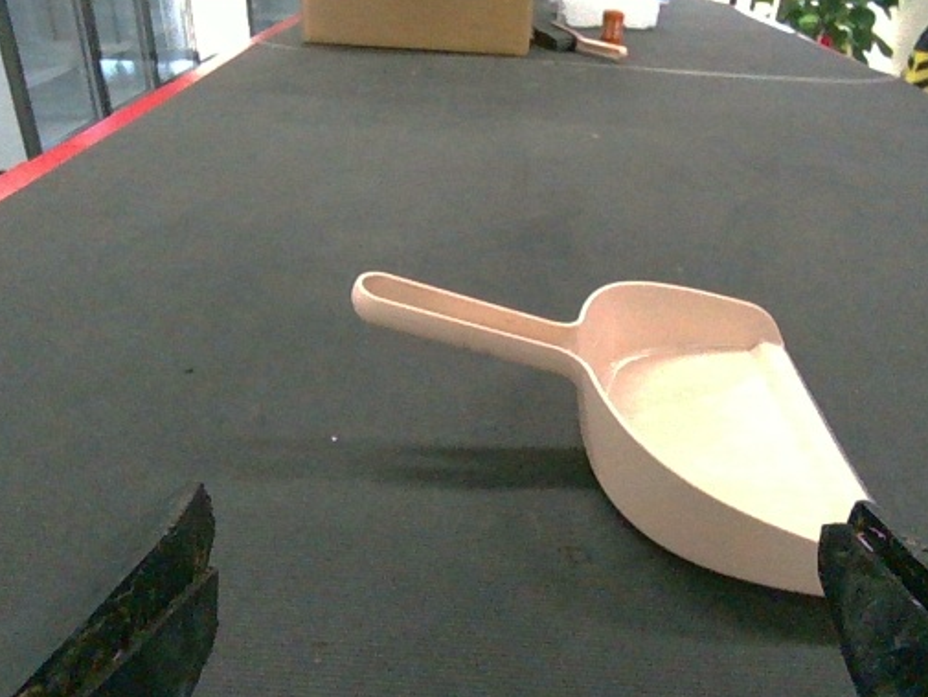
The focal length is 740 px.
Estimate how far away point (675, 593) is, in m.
0.333
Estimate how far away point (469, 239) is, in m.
0.671
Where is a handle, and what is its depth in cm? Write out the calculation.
Pixel: (390, 302)
Edge pixels: (354, 291), (570, 351)
Size in the image = √((570 − 354)² + (351 − 291)²) = 224 px
Real size ≈ 11.2 cm
Distance from the camera = focal length × real size ÷ size in the image = 740 × 11.2 ÷ 224 = 37.0 cm
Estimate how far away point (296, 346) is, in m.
0.495
